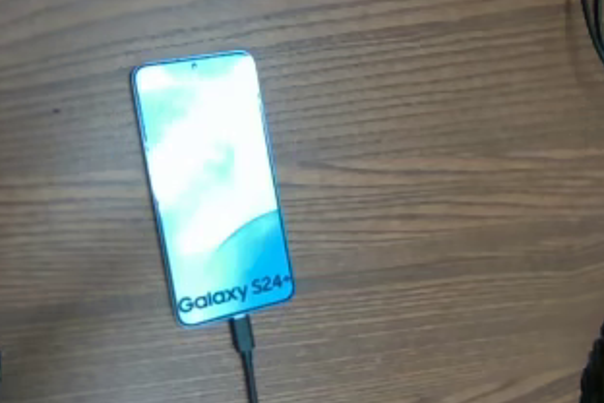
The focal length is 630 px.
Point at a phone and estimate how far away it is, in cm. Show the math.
Location: (194, 93)
Edge pixels: (191, 58), (235, 314)
Apparent size = √((235 − 191)² + (314 − 58)²) = 260 px
Real size ≈ 15.6 cm
Depth = focal length × real size / apparent size = 630 × 15.6 / 260 = 37.8 cm
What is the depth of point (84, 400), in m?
0.355
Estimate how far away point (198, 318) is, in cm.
37.1
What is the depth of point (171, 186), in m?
0.372
